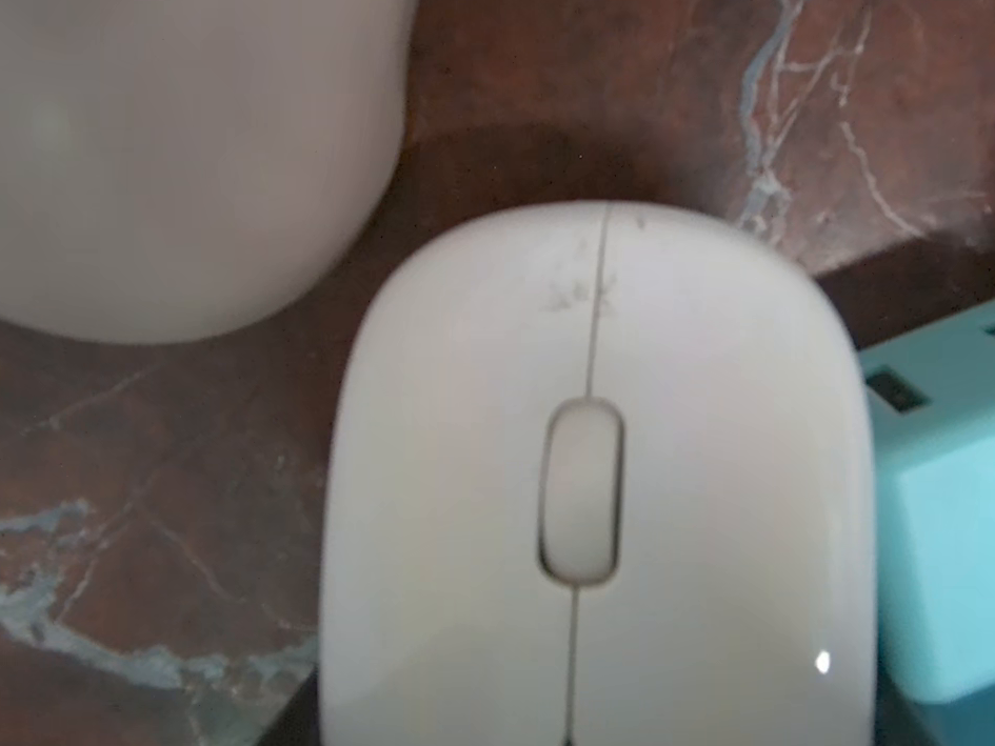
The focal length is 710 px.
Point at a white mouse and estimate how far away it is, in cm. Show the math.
Position in the image: (601, 631)
Opposite edges: (323, 560), (873, 560)
Size in the image = 873 − 323 = 550 px
Physical size ≈ 5.5 cm
Distance = focal length × physical size / size in the image = 710 × 5.5 / 550 = 7.1 cm
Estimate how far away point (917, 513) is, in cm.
8.1
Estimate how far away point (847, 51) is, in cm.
9.1
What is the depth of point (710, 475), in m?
0.068
